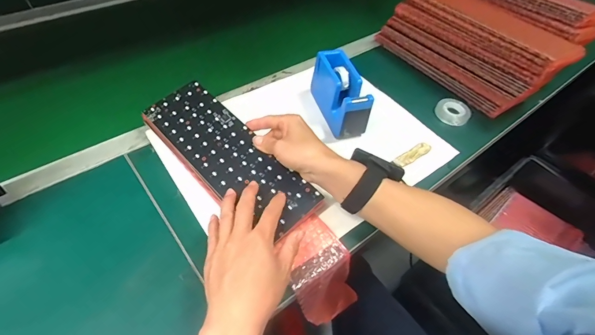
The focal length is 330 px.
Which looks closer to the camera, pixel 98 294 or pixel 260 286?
pixel 260 286

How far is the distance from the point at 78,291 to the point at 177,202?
15.5 centimetres

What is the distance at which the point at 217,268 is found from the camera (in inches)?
12.27

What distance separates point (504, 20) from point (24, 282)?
818 millimetres

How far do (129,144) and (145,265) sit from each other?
175 millimetres

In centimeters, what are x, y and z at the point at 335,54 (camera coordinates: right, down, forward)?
(6.0, -18.1, 53.3)

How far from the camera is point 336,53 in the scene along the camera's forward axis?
0.533m

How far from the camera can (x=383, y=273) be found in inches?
37.99

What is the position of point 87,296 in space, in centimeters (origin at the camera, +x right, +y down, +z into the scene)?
(-25.5, 15.7, 40.3)

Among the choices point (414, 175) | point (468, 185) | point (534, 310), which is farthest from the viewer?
point (468, 185)

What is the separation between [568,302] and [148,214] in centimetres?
46.2

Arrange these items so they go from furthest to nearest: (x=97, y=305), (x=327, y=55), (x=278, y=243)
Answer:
(x=327, y=55) → (x=97, y=305) → (x=278, y=243)

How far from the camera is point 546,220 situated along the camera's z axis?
0.856m

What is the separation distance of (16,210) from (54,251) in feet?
0.226

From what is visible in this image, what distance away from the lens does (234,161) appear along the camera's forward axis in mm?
437

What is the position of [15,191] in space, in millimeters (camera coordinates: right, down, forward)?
(-354, 31, 417)

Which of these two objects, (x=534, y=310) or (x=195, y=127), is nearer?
(x=534, y=310)

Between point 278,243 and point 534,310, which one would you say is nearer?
point 534,310

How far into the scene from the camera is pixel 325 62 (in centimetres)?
52.0

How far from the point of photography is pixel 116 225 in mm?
447

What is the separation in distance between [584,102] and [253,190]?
1.285m

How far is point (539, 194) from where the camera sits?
0.863 metres

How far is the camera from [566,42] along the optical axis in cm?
52.9
